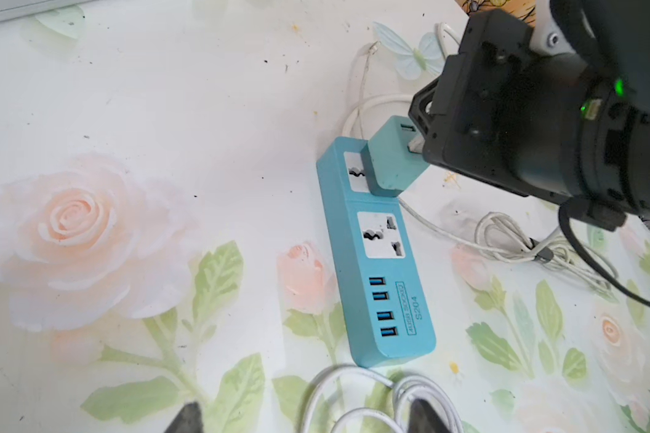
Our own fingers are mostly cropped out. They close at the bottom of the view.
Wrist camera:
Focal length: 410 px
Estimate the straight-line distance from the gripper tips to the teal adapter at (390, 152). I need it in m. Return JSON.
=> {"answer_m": 0.224}
